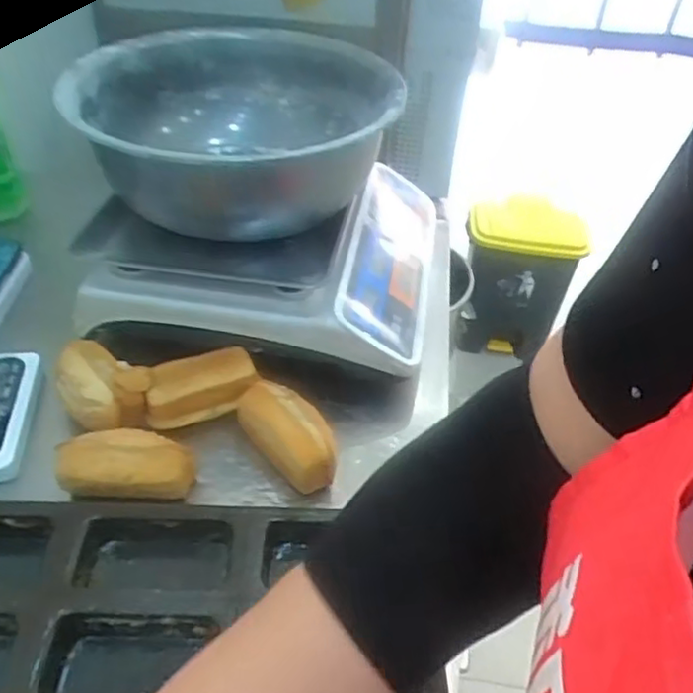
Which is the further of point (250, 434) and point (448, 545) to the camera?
point (250, 434)

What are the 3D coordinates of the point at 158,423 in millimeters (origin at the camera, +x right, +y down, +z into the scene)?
(-166, 67, 592)

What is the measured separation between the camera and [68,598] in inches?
17.83

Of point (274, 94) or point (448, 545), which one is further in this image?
point (274, 94)

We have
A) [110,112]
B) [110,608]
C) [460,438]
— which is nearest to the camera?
[460,438]

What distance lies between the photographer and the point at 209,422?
0.607 meters

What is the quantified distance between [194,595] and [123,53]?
1.891 feet

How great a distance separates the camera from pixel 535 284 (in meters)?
1.899

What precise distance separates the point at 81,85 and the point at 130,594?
497mm

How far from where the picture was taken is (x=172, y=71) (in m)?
0.772

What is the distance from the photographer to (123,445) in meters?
0.526

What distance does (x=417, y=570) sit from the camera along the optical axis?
1.065 ft

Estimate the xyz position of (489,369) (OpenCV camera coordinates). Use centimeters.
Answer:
(44.9, 7.3, 211.3)

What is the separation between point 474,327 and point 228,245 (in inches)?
58.98

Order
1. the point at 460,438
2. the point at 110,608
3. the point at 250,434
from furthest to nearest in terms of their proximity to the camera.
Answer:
the point at 250,434
the point at 110,608
the point at 460,438

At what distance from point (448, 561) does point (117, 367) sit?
15.06 inches

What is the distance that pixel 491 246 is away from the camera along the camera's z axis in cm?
182.6

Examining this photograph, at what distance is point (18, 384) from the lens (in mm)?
625

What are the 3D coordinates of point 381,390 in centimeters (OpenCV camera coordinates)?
(3.4, 4.3, 65.2)

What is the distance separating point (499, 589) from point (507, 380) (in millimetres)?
100

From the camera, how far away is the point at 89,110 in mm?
682

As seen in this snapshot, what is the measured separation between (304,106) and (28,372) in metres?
0.423

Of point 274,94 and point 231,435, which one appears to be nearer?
point 231,435
